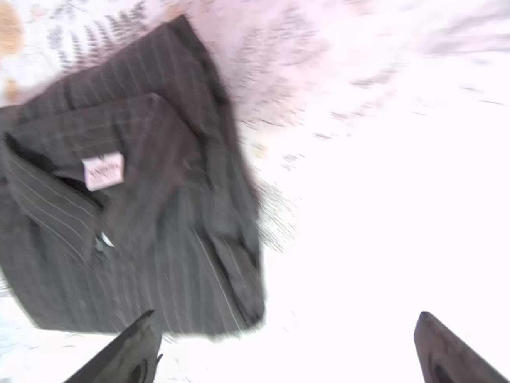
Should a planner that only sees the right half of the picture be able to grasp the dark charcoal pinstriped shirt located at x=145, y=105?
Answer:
no
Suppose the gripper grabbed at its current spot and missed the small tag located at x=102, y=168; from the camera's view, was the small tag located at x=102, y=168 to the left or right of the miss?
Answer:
left
